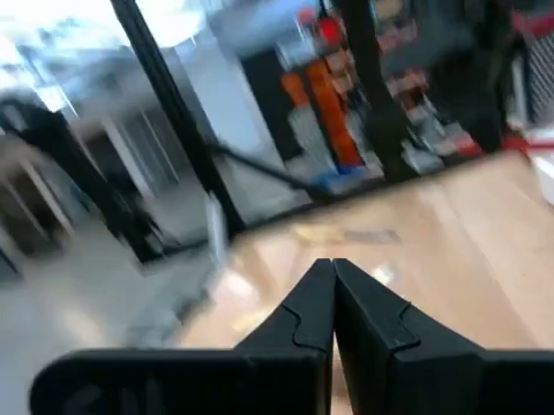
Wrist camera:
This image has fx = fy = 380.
Is the point at x=342, y=202 or is the point at x=449, y=346 the farther one from the camera?
point at x=342, y=202
For the log: distance between the point at x=166, y=76 and the point at x=134, y=123? Report lengths in centimetres.
413.9
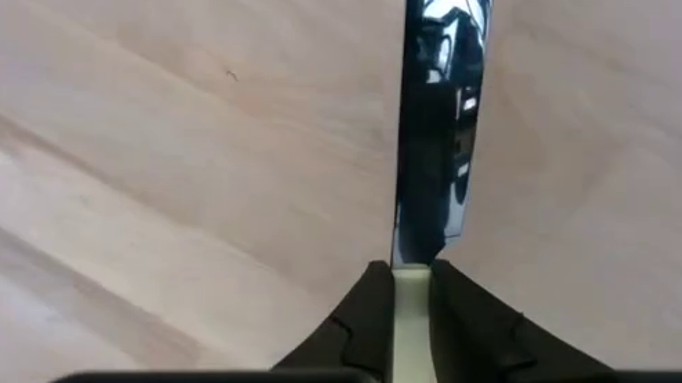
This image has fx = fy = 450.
Is the point at x=132, y=6 or is the point at x=440, y=351 the farther one from the camera?
point at x=132, y=6
For the log: distance between the point at x=440, y=351 and the point at x=132, y=6? Report lengths in centimetres.
13.7
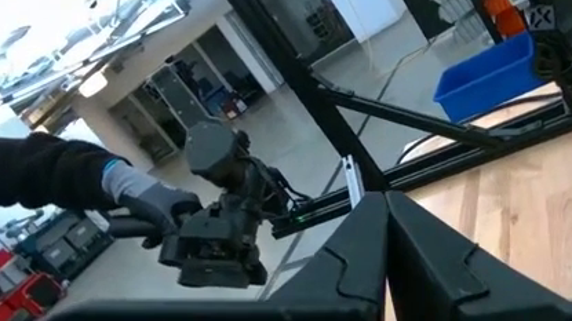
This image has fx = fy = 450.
Is the point at x=268, y=81 or is the point at x=494, y=30 the farther one from the camera?
point at x=268, y=81
For the log: distance between the point at x=494, y=30 and the point at x=86, y=90? Report lengths in centimetres.
449.5
